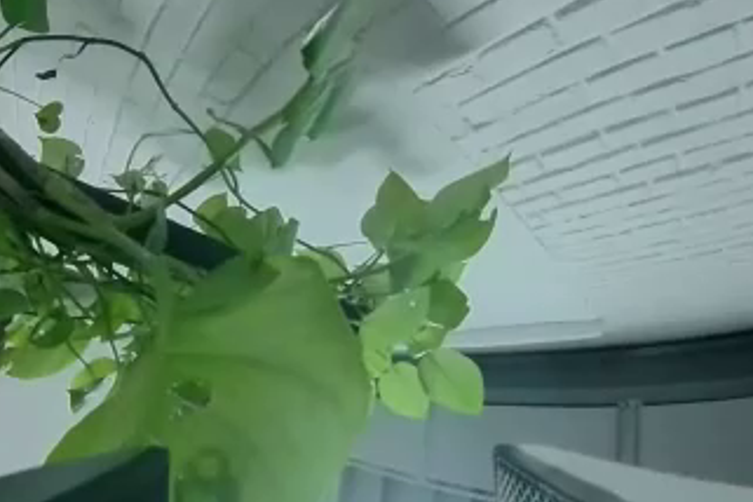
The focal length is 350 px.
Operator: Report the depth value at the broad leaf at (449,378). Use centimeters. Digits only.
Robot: 69.2
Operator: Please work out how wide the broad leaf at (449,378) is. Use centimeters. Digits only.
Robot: 12.4
